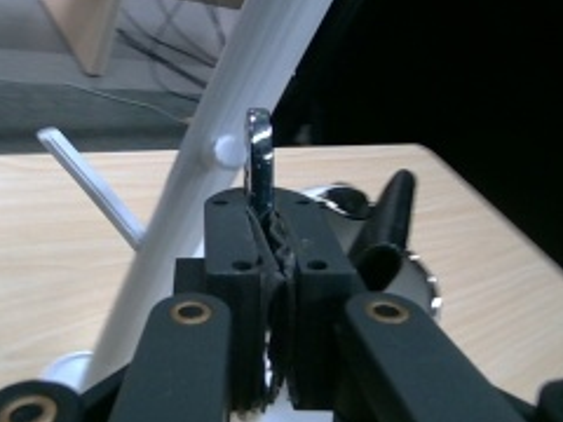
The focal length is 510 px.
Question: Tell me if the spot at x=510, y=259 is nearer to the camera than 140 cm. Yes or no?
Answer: yes

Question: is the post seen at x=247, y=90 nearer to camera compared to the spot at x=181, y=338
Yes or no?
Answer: no

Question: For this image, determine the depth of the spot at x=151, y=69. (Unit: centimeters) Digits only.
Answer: 203.0

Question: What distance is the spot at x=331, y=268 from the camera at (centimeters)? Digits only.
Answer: 8.3

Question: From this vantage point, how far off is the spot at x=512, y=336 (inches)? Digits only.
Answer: 21.0

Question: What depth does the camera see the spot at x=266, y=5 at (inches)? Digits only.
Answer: 5.0

